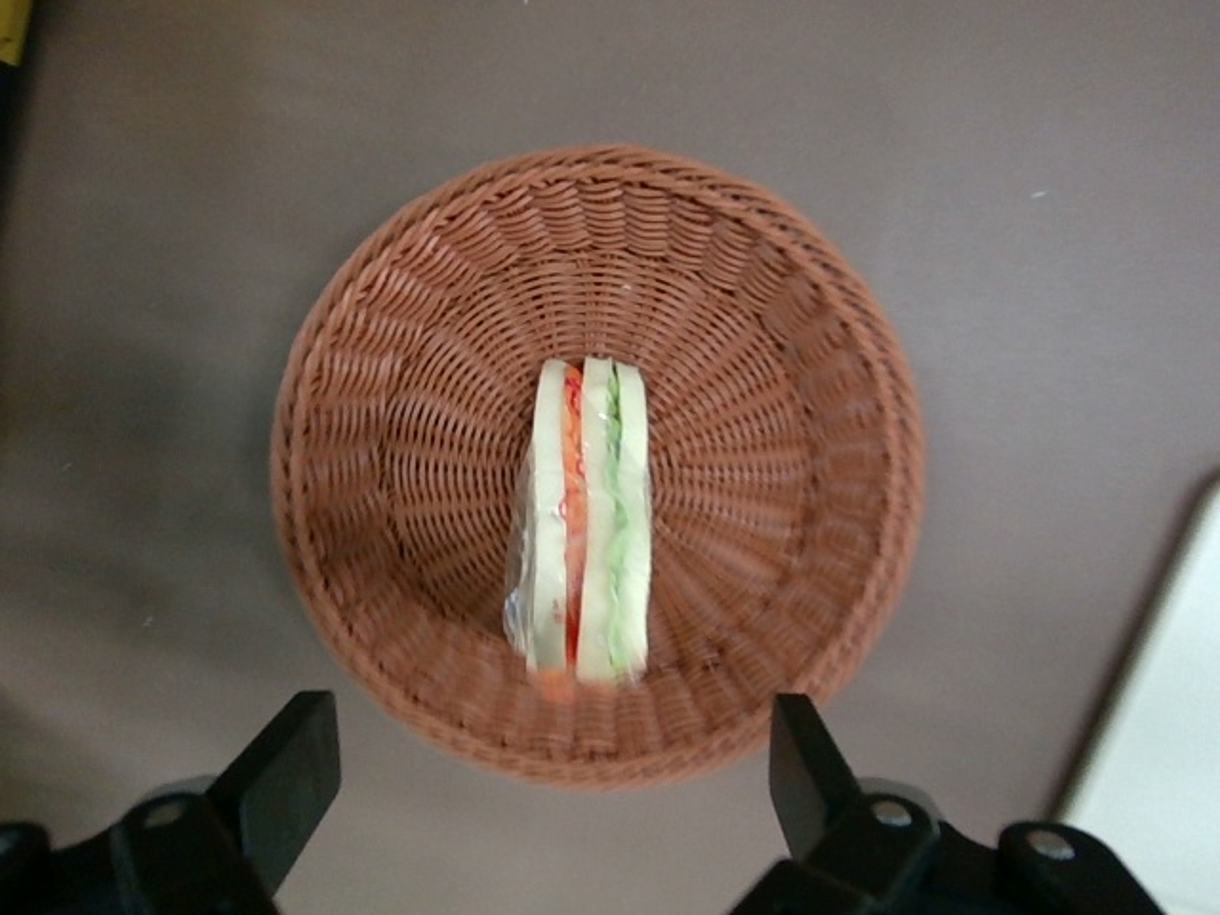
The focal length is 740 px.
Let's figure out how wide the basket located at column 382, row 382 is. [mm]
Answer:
The basket located at column 382, row 382: about 294 mm.
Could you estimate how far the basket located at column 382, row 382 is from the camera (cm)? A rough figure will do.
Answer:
Somewhere near 37 cm.
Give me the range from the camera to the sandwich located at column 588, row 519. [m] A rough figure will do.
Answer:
About 0.30 m from the camera.
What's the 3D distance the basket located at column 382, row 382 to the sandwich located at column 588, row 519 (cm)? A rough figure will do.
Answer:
Around 14 cm.
